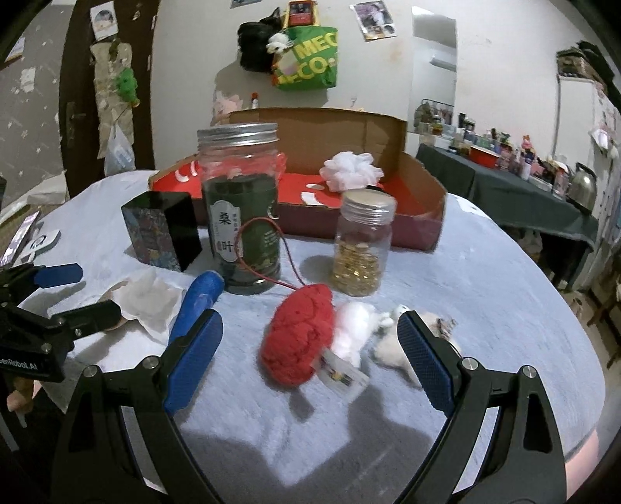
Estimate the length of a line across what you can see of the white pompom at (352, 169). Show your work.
Physical size ≈ 9.1 cm
Edges: (320, 176), (374, 165)
Size in the image = √((374 − 320)² + (176 − 165)²) = 55 px
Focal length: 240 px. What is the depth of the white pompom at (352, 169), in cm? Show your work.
Distance from the camera = focal length × physical size ÷ size in the image = 240 × 9.1 ÷ 55 = 39.7 cm
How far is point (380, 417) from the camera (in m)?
0.10
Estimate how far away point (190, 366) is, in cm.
7.3
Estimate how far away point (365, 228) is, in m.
0.16
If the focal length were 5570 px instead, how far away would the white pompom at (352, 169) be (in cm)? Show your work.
Distance from the camera = focal length × physical size ÷ size in the image = 5570 × 9.1 ÷ 55 = 921.6 cm
